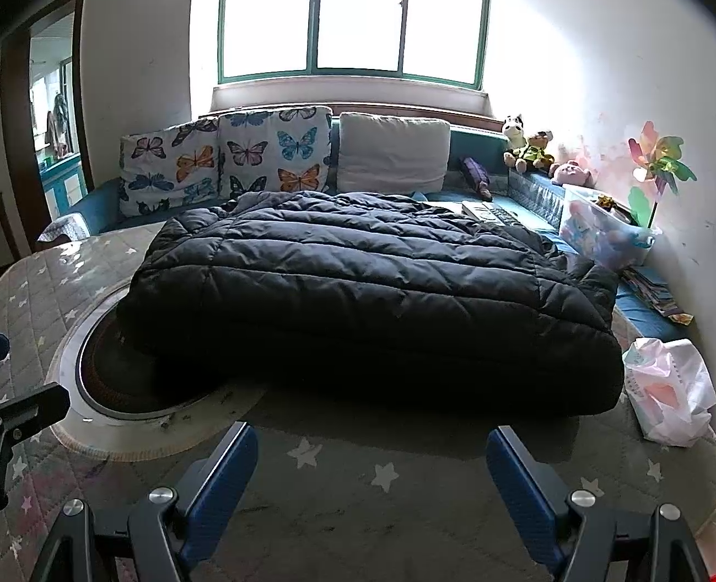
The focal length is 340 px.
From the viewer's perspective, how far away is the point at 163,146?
4.452 ft

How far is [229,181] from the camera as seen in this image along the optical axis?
1492 millimetres

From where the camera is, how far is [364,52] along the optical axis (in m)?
2.22

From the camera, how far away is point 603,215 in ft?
3.09

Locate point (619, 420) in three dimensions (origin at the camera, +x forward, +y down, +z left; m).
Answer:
(0.215, 0.109, -0.235)

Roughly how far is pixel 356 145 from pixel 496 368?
1519mm

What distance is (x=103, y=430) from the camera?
0.19 m

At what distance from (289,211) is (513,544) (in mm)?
339

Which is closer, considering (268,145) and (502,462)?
(502,462)

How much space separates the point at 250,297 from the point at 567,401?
238 mm

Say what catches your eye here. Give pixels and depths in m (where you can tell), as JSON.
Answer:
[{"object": "clear toy box", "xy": [606, 234]}, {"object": "white plastic bag", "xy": [669, 388]}, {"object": "grey star-patterned quilted cover", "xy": [369, 504], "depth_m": 0.170}]

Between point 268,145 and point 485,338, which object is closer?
point 485,338

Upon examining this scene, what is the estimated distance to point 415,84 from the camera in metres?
2.28

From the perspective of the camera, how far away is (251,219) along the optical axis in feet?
1.00

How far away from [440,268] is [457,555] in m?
0.19

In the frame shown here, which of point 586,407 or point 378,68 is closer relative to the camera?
point 586,407

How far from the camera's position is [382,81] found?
2.27 metres

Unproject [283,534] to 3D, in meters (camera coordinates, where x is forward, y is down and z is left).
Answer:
(0.150, 0.136, 0.045)
